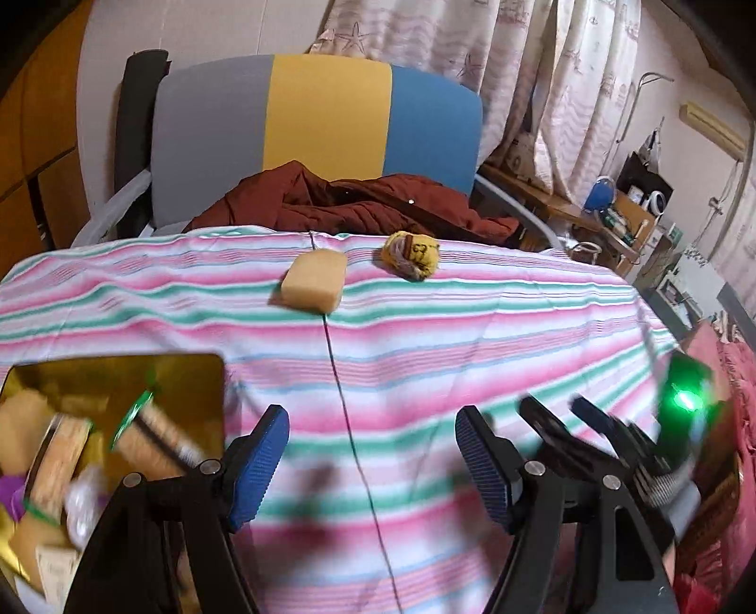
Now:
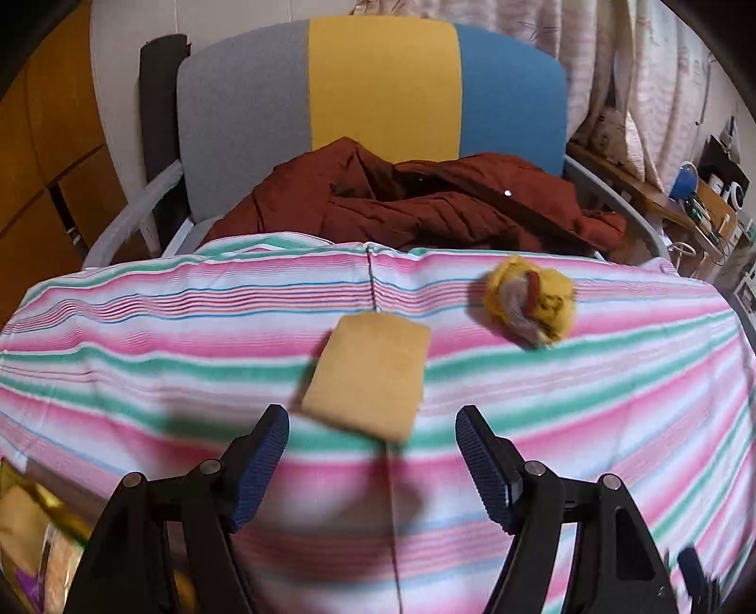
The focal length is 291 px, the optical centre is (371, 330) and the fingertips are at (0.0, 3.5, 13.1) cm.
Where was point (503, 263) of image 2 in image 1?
[394, 235]
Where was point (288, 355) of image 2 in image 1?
[264, 280]
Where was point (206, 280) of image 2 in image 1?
[203, 246]
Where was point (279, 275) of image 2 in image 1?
[254, 244]
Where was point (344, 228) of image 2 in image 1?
[292, 224]
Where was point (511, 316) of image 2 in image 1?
[396, 259]
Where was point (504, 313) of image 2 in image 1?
[392, 259]
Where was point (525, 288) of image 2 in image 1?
[403, 242]
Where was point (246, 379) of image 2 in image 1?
[239, 292]
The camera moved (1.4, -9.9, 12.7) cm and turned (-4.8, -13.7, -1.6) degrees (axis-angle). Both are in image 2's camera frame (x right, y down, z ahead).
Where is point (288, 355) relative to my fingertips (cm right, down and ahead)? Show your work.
Same point in image 1: (264, 280)
Lens distortion: small
Corrected for the turn = (264, 280) rotated by (4.8, 13.7, 1.6) degrees = (338, 256)
Parallax in y = 256 − 355 = -99 px
Pixels from centre = 256 − 330 = -74 px
Depth = (focal length × move down − pixels from centre × move ahead) ÷ parallax = (291 × (-9.9) − (-74) × 12.7) ÷ (-99) = (-2880.9 − (-939.8)) ÷ (-99) = -1941.1 ÷ (-99) = 19.6 cm
Right of the camera = (x − centre x) × depth ÷ focal length = (288 − 371) × 19.6 ÷ 291 = -5.6 cm
Down from the camera = (y − centre y) × depth ÷ focal length = (355 − 330) × 19.6 ÷ 291 = 1.7 cm
Offset = (right, down, depth) − fingertips = (-5.6, 1.7, 19.6) − (0.0, 3.5, 13.1) = (-5.6, -1.8, 6.5) cm
Would closing now pinch that exact spot? no
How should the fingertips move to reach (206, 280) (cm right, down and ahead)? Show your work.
Same point in image 1: (203, 246)
Lens distortion: too large to triangulate
Depth ≈ 23.3 cm
Right of the camera ≈ -15.1 cm
Down from the camera ≈ -4.6 cm
Offset = (right, down, depth) − fingertips = (-15.1, -4.6, 23.3) − (0.0, 3.5, 13.1) = (-15.1, -8.1, 10.2) cm
Would closing now pinch that exact spot? no
